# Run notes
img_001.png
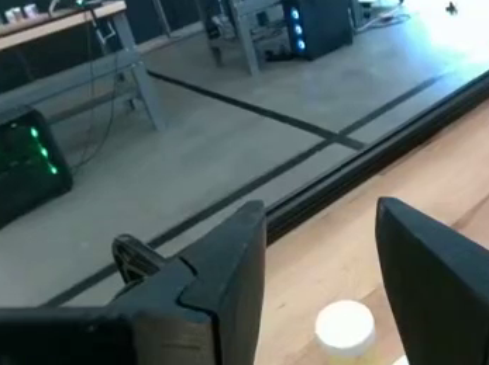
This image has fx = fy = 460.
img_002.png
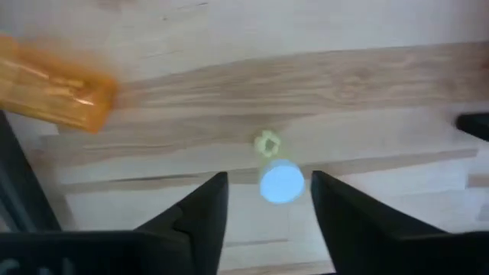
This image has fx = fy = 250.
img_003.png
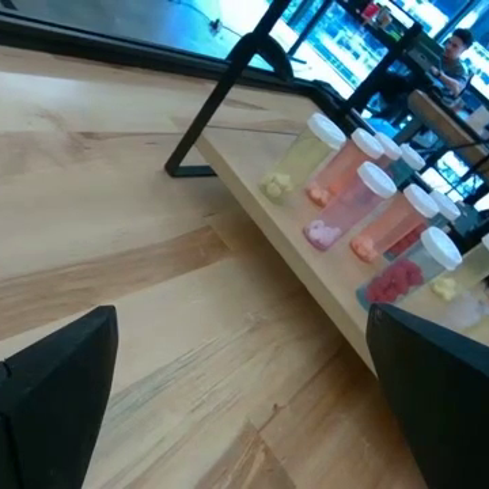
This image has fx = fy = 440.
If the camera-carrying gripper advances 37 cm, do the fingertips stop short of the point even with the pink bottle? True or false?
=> False
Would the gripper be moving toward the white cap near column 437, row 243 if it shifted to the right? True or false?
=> True
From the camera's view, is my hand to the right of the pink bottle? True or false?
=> False
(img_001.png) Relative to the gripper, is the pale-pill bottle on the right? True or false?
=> True
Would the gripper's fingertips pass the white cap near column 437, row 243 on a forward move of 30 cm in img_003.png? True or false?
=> True
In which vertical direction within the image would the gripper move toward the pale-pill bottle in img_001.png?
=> Down
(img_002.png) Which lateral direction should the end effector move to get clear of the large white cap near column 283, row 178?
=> Left
